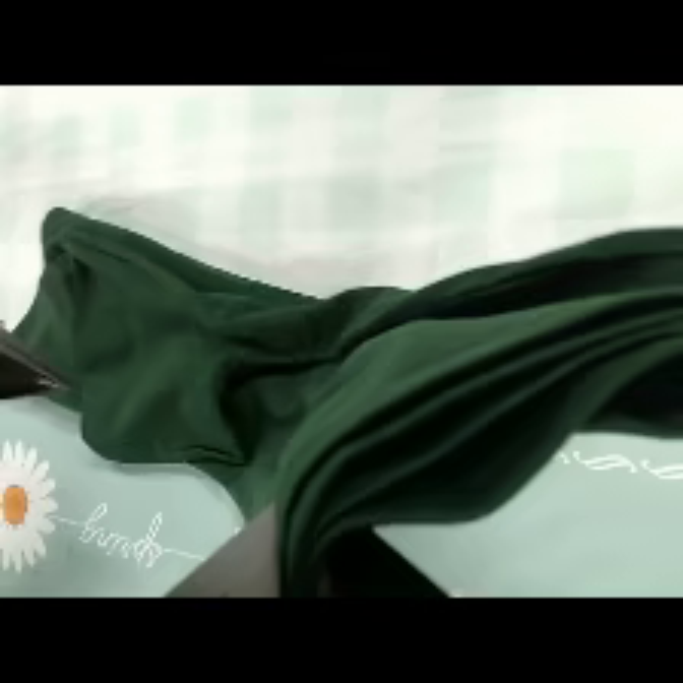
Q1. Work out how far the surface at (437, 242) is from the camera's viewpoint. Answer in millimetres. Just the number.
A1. 439

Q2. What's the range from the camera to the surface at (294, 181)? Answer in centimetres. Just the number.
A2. 49.7

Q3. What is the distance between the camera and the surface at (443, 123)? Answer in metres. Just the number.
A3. 0.439

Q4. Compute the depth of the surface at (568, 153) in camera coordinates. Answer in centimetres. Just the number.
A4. 39.8

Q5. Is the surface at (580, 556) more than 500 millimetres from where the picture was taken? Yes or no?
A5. no

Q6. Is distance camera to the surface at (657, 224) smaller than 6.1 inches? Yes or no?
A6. no

